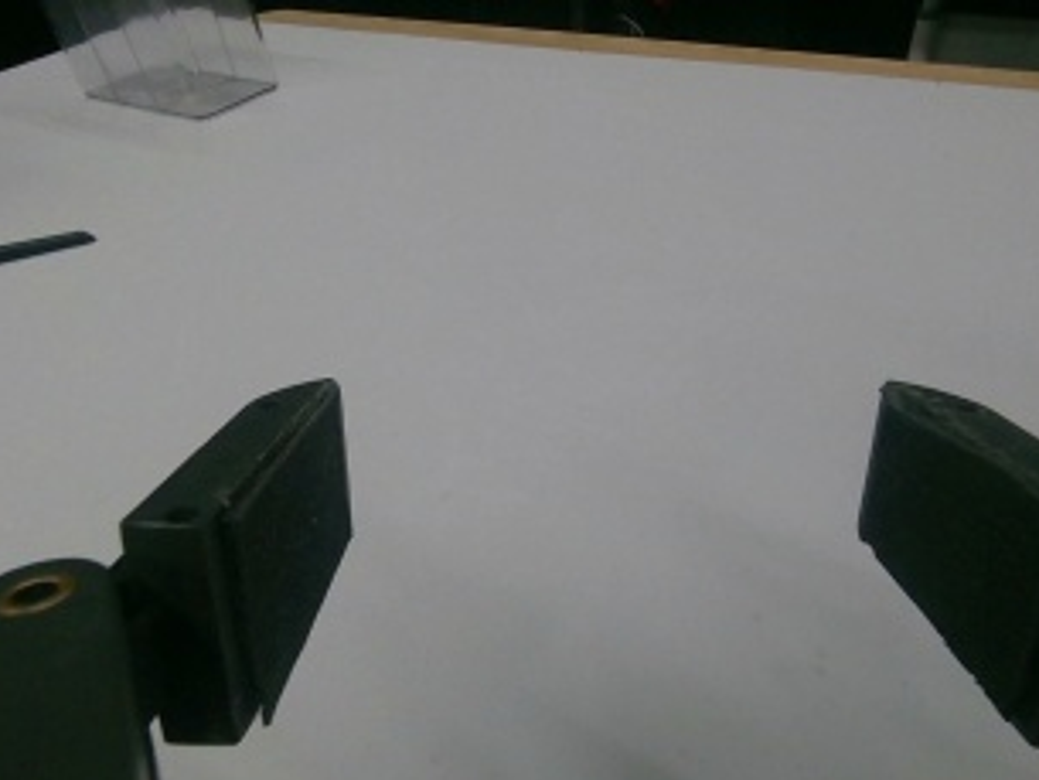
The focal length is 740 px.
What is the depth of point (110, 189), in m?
0.353
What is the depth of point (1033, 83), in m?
0.396
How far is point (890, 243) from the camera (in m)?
0.254
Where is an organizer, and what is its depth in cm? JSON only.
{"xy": [168, 52], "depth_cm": 39.5}
